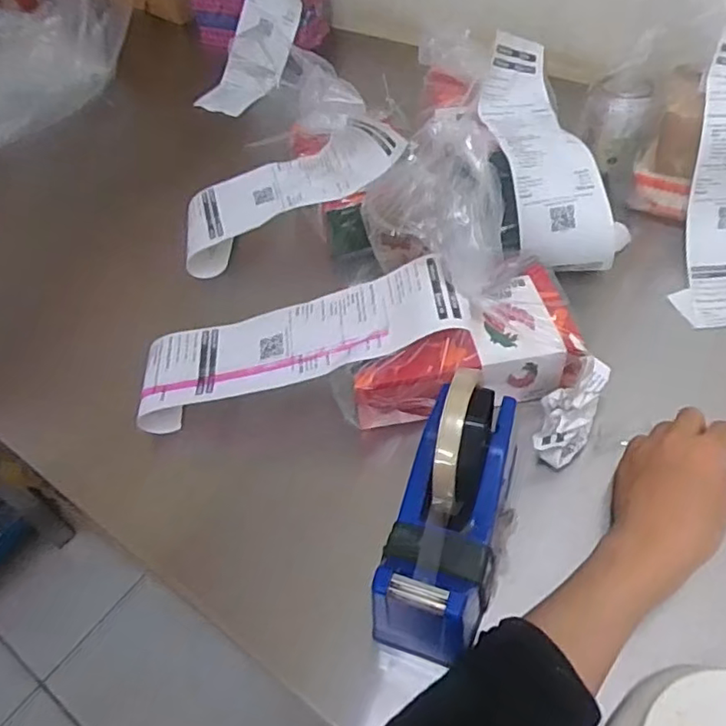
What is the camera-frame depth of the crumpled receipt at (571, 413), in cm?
43.2
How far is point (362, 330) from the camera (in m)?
0.424
